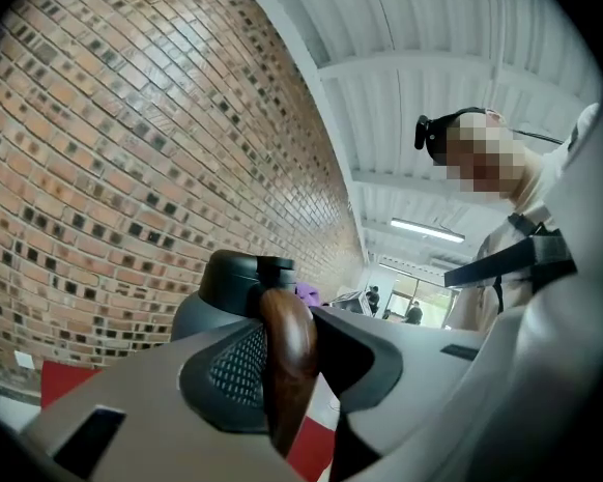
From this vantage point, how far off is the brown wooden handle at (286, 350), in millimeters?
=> 82 millimeters.
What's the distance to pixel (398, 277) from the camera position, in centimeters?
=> 519 centimeters.
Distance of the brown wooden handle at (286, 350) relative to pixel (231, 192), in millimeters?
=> 744 millimeters.
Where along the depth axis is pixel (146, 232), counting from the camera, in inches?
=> 16 inches.
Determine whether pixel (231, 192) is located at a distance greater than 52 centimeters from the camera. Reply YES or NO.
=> YES.
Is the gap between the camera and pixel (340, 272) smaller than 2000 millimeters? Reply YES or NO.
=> NO.
